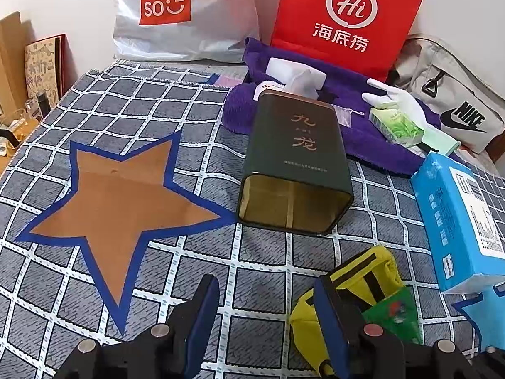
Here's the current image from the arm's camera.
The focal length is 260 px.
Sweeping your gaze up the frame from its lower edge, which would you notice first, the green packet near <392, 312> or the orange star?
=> the green packet
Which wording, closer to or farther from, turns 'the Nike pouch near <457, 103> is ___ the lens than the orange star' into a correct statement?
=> farther from
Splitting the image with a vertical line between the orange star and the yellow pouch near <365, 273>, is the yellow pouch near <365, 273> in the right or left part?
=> right
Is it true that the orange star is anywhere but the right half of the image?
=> yes
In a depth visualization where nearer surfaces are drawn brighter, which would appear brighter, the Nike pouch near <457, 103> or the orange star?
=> the orange star
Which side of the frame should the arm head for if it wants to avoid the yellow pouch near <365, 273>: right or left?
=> left
